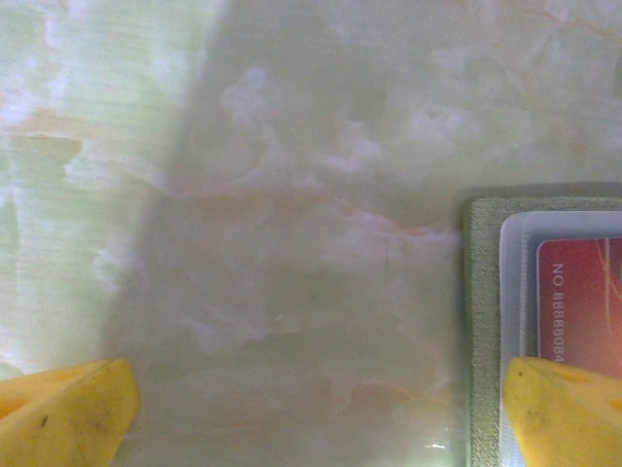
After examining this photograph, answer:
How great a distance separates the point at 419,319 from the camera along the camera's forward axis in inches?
4.05

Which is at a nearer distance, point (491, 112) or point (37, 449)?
point (37, 449)

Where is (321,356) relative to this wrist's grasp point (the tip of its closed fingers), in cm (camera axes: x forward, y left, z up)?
(0.4, -0.2, -0.2)

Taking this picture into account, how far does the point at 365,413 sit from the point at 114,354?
6.6 centimetres

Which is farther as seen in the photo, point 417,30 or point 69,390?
point 417,30

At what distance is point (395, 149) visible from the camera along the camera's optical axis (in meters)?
0.101

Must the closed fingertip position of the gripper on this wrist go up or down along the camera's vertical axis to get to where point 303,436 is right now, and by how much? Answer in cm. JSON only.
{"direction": "down", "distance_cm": 2.3}

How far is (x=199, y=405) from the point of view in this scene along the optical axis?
0.314 feet

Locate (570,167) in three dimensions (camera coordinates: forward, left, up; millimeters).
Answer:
(108, -74, 19)

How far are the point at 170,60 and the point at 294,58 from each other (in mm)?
31

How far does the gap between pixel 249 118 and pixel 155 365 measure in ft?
0.216

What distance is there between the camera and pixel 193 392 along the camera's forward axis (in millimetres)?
95

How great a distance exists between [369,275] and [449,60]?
0.062 m

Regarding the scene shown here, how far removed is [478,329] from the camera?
0.345 ft

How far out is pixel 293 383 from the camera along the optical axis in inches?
3.89

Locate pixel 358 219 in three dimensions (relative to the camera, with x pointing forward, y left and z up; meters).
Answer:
(0.100, -0.012, 0.004)

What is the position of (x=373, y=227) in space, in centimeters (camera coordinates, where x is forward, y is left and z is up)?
(10.1, -1.6, 0.2)

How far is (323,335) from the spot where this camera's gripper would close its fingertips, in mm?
6

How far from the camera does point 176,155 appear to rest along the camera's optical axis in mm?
94

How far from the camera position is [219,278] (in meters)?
0.096

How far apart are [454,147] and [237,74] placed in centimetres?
6.0

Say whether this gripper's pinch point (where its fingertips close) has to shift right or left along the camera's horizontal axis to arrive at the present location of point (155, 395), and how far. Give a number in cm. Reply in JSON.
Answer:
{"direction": "left", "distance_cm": 4.0}

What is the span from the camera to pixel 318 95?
0.098m

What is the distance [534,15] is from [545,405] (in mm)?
101
